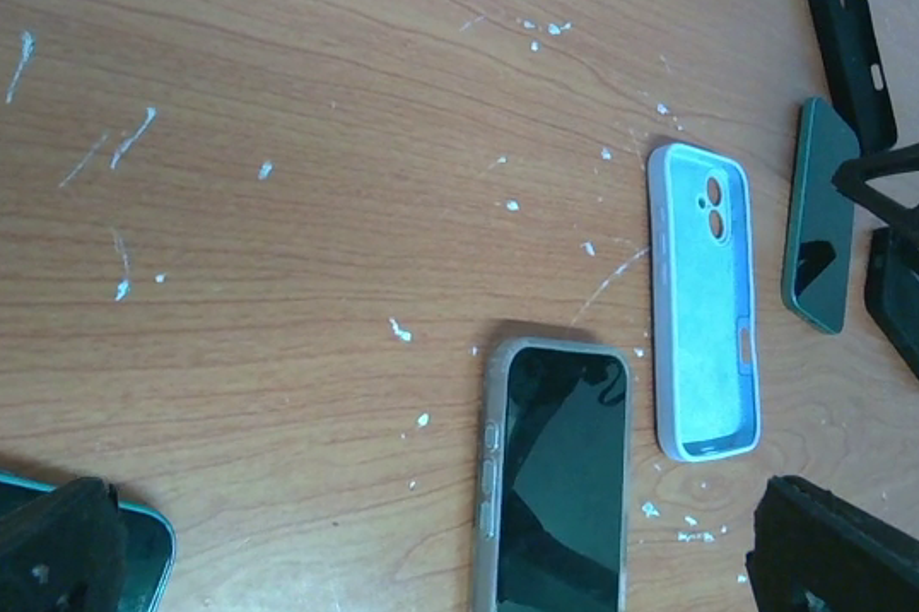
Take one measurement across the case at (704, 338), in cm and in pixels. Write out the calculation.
Actual size: about 15.3 cm
Endpoints: (697, 148), (710, 459)
Apparent size = sqrt((710 - 697)^2 + (459 - 148)^2) = 311 px
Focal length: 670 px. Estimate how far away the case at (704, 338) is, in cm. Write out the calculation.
Depth = focal length * actual size / apparent size = 670 * 15.3 / 311 = 33.0 cm
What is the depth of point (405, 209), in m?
0.231
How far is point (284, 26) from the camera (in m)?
0.207
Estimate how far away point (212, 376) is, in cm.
18.5
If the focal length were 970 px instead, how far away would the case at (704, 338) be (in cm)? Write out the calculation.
Depth = focal length * actual size / apparent size = 970 * 15.3 / 311 = 47.7 cm
